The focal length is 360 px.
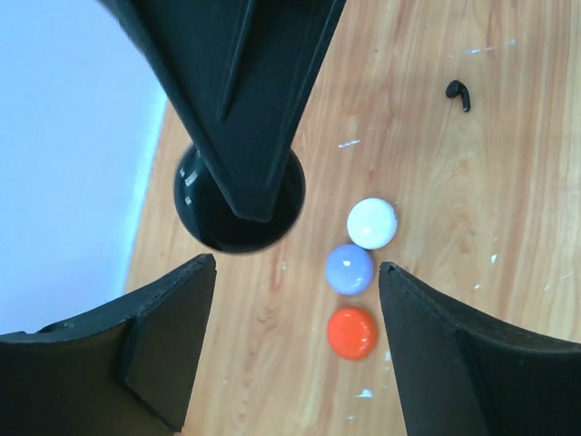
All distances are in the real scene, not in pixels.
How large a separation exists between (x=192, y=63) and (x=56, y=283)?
61.7 centimetres

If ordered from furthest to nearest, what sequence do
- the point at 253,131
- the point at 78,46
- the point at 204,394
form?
1. the point at 78,46
2. the point at 204,394
3. the point at 253,131

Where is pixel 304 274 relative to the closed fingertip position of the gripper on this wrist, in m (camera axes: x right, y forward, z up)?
(0.010, 0.245, -0.041)

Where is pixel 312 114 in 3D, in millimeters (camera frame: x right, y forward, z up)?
(20, 430, 129)

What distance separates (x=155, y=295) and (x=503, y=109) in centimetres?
31.7

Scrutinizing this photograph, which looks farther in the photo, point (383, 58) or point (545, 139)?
point (383, 58)

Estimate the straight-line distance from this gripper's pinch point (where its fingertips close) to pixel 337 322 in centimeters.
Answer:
20.6

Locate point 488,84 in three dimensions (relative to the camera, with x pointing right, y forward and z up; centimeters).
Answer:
(17.1, 31.0, 12.0)

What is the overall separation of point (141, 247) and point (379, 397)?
0.471m

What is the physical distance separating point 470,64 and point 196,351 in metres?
0.339

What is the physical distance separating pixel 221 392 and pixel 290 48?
43.6cm

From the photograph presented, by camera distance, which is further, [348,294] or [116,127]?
[116,127]

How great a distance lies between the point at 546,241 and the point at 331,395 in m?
0.235

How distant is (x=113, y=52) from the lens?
608 millimetres

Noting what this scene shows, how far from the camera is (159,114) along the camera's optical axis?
67.6cm

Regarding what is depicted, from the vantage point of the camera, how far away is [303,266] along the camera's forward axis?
0.397 m

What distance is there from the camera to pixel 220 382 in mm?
442

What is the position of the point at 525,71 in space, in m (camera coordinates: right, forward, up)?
(0.193, 0.295, 0.126)

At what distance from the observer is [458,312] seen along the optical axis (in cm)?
9.0

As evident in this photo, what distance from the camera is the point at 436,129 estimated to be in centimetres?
33.3

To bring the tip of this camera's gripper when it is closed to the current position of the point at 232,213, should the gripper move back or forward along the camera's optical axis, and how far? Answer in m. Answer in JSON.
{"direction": "back", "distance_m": 0.023}

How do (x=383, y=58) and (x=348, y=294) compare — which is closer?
(x=348, y=294)

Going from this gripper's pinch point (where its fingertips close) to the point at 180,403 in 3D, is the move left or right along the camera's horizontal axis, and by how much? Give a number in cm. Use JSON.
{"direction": "left", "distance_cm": 3.6}

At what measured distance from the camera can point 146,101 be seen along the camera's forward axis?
663 mm

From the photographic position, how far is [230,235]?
0.128m

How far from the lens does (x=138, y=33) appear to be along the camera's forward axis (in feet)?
0.302

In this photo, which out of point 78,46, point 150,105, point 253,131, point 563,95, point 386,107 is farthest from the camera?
point 150,105
